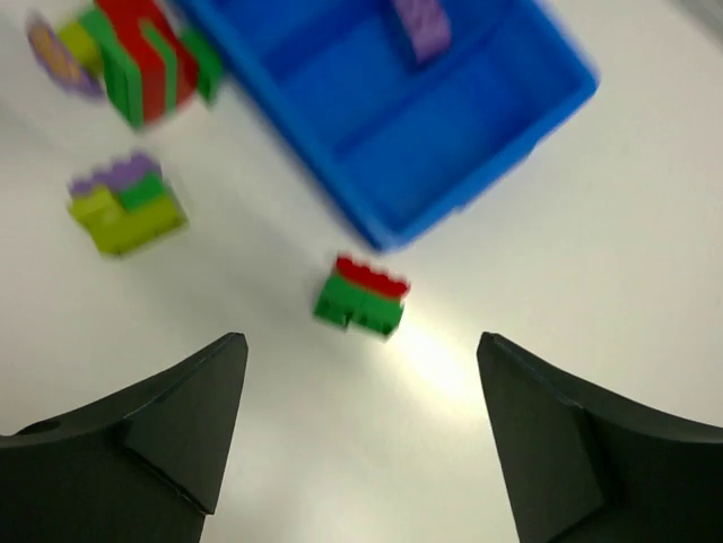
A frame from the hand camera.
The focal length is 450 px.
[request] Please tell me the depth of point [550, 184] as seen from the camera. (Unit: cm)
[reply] 39.8 centimeters
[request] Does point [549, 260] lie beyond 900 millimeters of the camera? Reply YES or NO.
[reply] NO
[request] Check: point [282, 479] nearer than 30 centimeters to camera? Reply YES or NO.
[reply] NO
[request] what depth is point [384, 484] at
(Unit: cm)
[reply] 37.0 centimeters
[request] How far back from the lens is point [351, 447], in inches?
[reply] 14.5 inches
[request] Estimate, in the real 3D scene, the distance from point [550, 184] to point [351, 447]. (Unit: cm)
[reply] 28.7 centimeters
